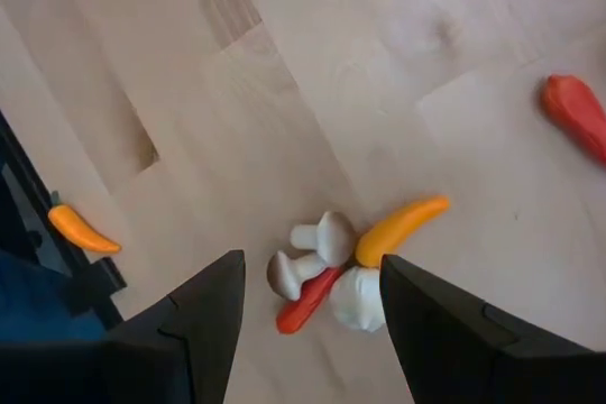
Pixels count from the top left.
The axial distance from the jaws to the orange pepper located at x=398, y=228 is 7.4cm.
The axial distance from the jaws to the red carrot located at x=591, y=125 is 6.4cm.
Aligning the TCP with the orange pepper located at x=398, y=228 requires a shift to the right.
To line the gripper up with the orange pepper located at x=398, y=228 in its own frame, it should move 4.8cm right and 2.1cm down.
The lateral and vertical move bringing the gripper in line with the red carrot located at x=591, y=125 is 12.3cm right and 3.3cm up.
